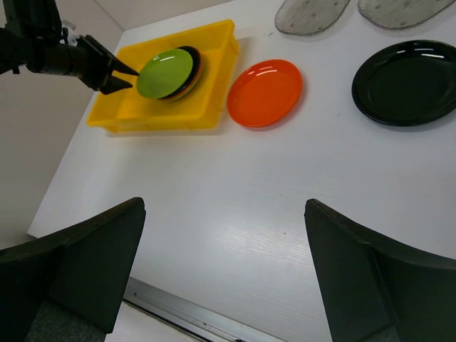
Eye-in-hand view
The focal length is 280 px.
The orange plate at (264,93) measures 0.15 metres across.
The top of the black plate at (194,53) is 0.04 metres above the table.
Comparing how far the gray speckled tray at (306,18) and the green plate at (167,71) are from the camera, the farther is the green plate.
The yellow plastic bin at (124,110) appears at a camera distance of 0.74 metres.
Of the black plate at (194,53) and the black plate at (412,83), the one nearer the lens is the black plate at (412,83).
